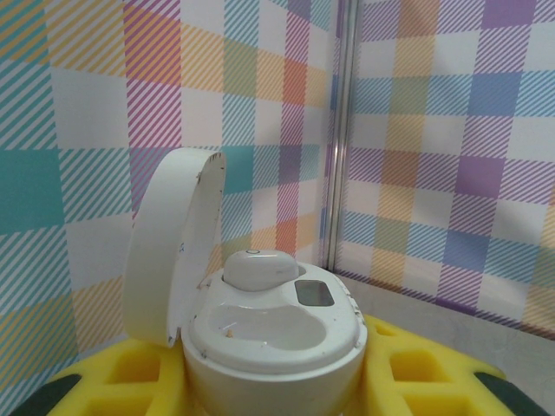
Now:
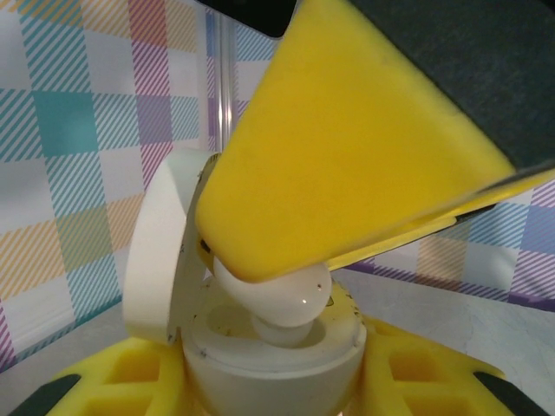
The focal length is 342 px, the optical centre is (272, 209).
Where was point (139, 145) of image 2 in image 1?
[277, 185]
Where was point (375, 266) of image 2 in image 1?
[477, 310]
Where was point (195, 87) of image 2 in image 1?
[319, 135]
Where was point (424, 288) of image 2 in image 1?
[534, 337]
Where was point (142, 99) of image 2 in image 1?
[284, 148]
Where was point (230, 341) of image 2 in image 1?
moved
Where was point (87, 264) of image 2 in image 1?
hidden
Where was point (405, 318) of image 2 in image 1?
[518, 364]
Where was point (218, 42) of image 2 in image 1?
[340, 98]
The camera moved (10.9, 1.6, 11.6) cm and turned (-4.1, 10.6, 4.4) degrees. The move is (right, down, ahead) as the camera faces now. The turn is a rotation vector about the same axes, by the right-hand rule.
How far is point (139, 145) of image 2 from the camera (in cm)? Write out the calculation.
Same point in image 1: (277, 185)
Lens distortion: small
Without the rotation = (277, 185) rotated by (4.1, -10.6, -4.4) degrees = (210, 162)
Shift in x = 210 - 139 = 71 px
Pixels from centre = 210 - 272 = -62 px
Depth = (focal length × move right - pixels from centre × move ahead) / shift = (342 × 10.9 - (-62) × 11.6) / 71 = (3727.8 - (-719.2)) / 71 = 4447 / 71 = 62.6 cm
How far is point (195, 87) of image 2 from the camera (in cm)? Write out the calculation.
Same point in image 1: (319, 135)
Lens distortion: small
Without the rotation = (319, 135) rotated by (4.1, -10.6, -4.4) degrees = (249, 108)
Shift in x = 249 - 195 = 54 px
Pixels from centre = 249 - 272 = -23 px
Depth = (focal length × move right - pixels from centre × move ahead) / shift = (342 × 10.9 - (-23) × 11.6) / 54 = (3727.8 - (-266.8)) / 54 = 3994.6 / 54 = 74.0 cm
